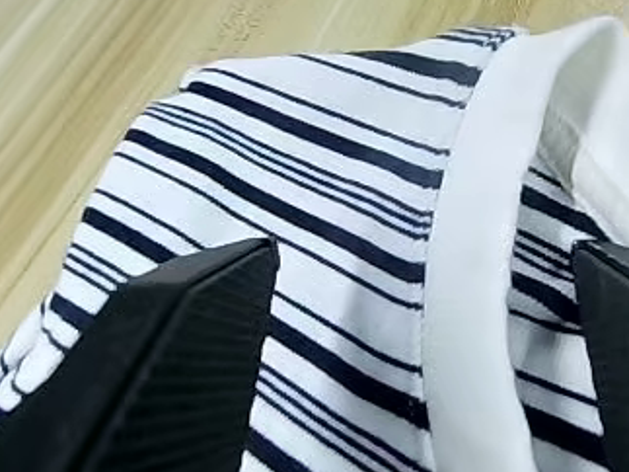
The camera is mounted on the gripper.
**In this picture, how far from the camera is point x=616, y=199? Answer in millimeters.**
107 millimeters from the camera.

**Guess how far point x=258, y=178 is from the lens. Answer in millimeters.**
Point x=258, y=178 sits about 165 millimeters away.

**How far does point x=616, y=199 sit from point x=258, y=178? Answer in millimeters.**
They're about 94 millimeters apart.

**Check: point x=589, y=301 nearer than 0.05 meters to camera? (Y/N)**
N.

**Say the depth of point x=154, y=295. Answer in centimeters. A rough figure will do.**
The camera is 8 centimeters from point x=154, y=295.

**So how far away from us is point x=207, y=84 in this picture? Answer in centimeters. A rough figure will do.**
Around 21 centimeters.

